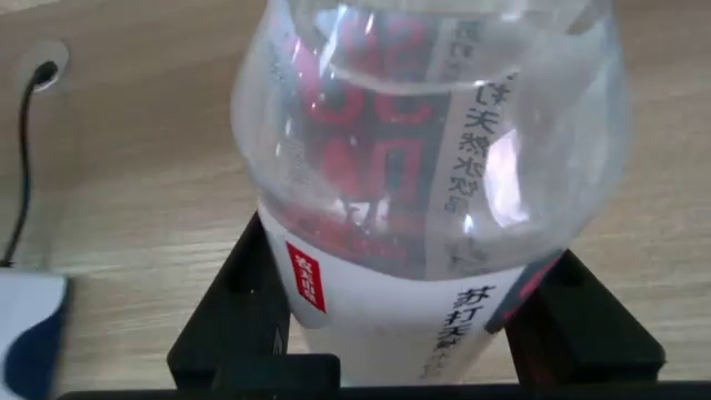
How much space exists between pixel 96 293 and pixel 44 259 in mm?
58

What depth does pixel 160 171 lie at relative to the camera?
0.278 metres

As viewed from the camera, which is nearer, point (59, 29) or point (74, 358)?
point (74, 358)

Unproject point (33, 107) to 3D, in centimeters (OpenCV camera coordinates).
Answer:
(-29.5, -8.4, 32.7)

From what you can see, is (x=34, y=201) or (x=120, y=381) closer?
(x=120, y=381)

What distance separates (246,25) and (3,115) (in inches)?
9.47

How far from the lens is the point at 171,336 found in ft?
0.760

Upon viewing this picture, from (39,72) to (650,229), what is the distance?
1.670 ft

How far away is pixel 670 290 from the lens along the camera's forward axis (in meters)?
0.197

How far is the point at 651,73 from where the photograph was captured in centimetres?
24.1

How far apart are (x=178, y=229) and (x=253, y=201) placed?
2.30 inches

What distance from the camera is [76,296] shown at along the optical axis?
0.252 meters

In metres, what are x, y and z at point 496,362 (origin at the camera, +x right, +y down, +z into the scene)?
(0.077, 0.091, 0.200)

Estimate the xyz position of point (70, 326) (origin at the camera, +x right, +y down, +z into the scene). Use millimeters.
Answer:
(-196, 87, 245)

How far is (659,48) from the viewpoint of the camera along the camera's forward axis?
0.247 meters

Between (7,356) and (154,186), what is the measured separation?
0.130 meters

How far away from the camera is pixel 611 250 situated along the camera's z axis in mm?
208

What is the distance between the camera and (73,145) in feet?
0.991

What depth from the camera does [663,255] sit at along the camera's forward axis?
0.204 meters

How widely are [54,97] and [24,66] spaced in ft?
0.213

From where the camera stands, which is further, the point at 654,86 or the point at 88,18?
the point at 88,18
